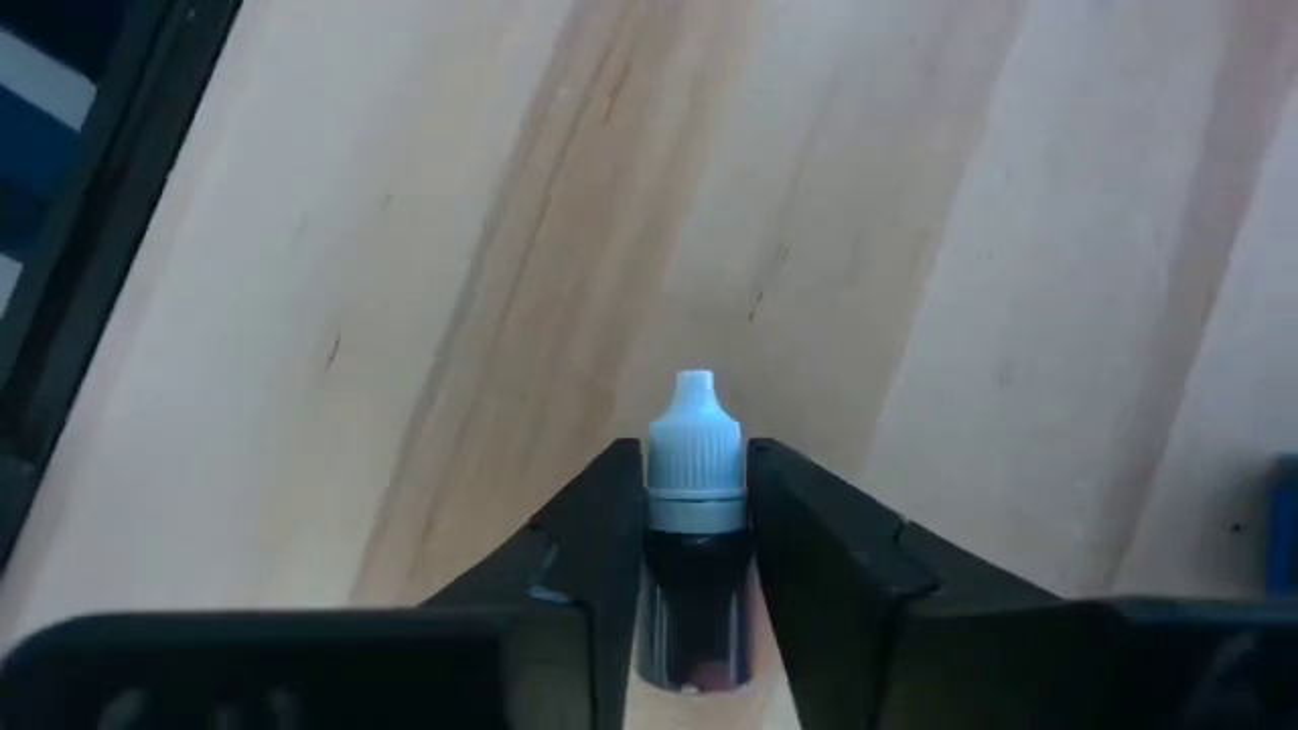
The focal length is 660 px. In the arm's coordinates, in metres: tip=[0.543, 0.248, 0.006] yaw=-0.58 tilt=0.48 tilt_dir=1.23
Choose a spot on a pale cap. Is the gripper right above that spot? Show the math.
Pale cap: pixel (692, 505)
Spot straight below the gripper: (709, 474)
Error right in the image ≈ -0.001 m
Error up in the image ≈ -0.003 m
Image right, in the arm's axes = (cos(yaw), sin(yaw)) = (cos(-0.58), sin(-0.58)) = (0.836, -0.548)
Image up, in the arm's axes = (-sin(yaw), cos(yaw)) = (0.548, 0.836)
Move = error right × image right + error up × image up = -0.001 × (0.836, -0.548) + (-0.003) × (0.548, 0.836) = (-0.002, -0.002) m
Target = tip + move = (0.543, 0.248) + (-0.002, -0.002) = (0.541, 0.246) m
Length of the move = √((-0.002)² + (-0.002)²) = 0.003 m
Lined up (within 0.02 m)? 0.003 < 0.02, so yes
